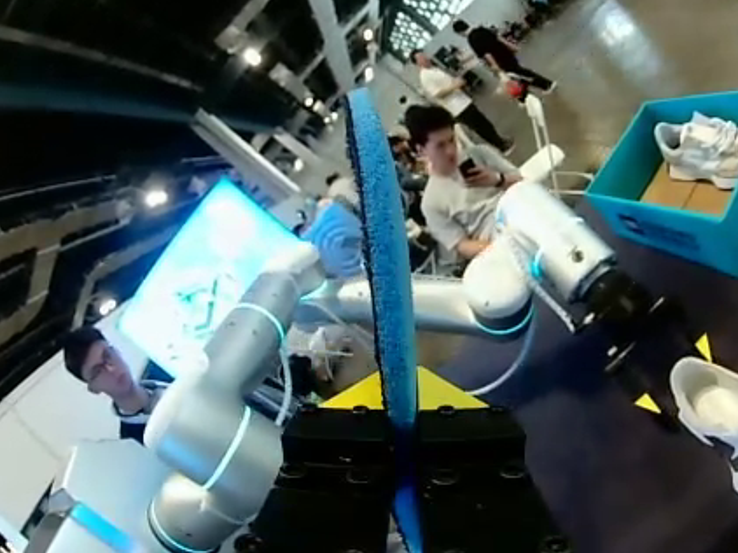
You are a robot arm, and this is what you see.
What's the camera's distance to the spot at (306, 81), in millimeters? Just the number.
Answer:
7434
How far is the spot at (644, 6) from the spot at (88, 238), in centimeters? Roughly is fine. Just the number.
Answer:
993
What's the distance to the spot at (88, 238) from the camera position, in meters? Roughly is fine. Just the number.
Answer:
5.74
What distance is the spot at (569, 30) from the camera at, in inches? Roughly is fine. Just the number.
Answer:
175
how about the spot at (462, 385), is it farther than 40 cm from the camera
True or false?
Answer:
True
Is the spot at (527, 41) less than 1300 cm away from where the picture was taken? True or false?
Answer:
True
